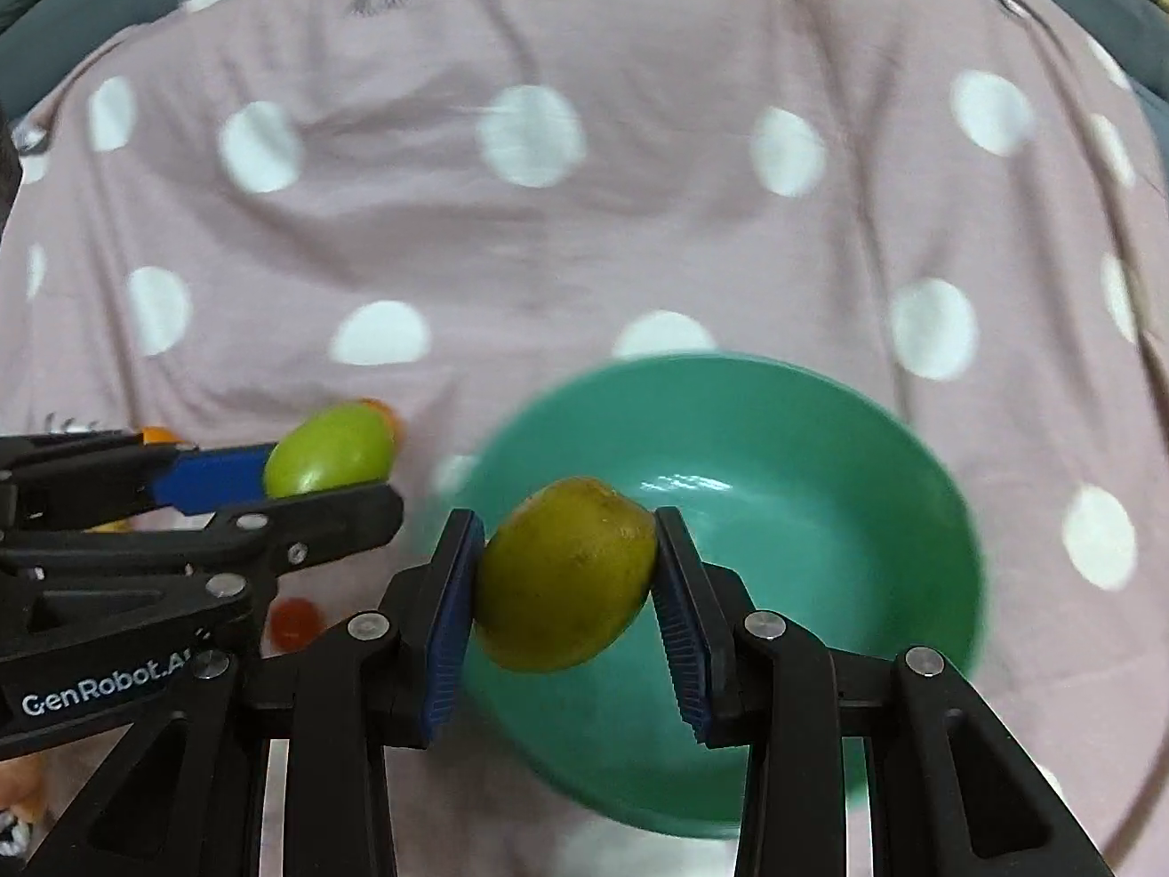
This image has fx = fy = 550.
[request] Imagine someone sliding the green bowl at (798, 487) over to the yellow-green fruit at (566, 568). Right or left, in the image?
[reply] left
[request] Looking at the gripper camera image, is the yellow-green fruit at (566, 568) narrower than 5 centimetres? Yes or no?
[reply] yes
[request] The green bowl at (798, 487) is the target. Which way does the green fruit at (344, 444) have to move in the image to reach it, right or left?
[reply] right
[request] The green bowl at (798, 487) stays put while the green fruit at (344, 444) is moved to it. Is that move closer to the camera or farther from the camera?
[reply] farther
[request] Against the green bowl at (798, 487), is the yellow-green fruit at (566, 568) farther from or nearer to the camera? Reply farther or closer.
[reply] closer
